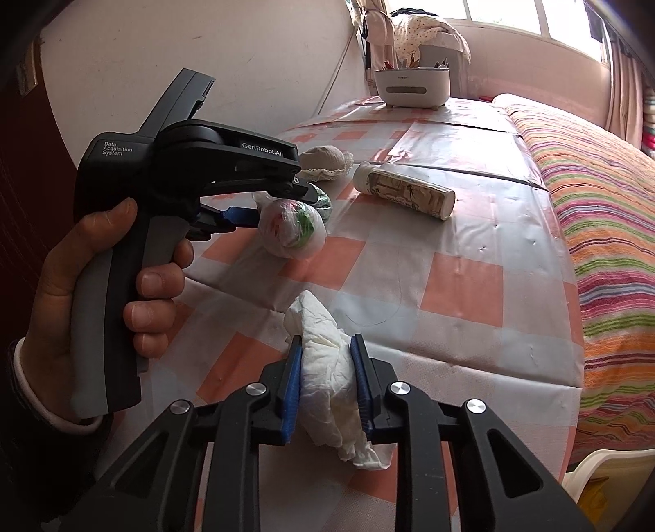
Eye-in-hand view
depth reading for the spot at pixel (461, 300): 14.8cm
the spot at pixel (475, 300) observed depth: 14.5cm
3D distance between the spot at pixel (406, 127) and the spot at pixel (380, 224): 33.3cm
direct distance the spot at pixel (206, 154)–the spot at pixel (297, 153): 6.0cm
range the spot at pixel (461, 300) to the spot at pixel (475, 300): 1.0cm
